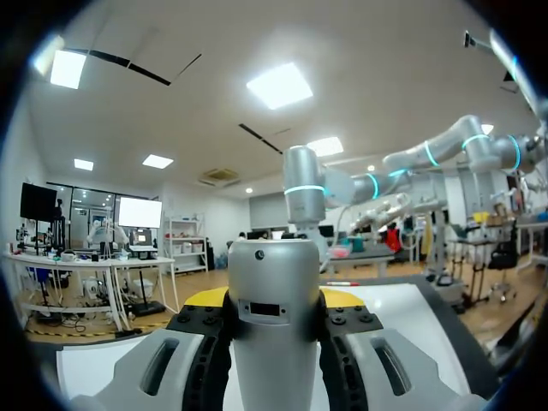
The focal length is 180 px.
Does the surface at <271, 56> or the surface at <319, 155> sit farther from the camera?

surface at <319, 155>

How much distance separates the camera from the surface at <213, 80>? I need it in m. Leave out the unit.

1.55

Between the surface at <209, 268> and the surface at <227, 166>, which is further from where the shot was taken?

surface at <209, 268>

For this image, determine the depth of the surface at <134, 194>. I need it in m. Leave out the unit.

4.29

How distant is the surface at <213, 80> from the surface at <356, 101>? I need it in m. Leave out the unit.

1.86

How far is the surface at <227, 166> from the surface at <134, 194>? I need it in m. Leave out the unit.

3.29

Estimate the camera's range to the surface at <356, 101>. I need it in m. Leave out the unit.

1.99

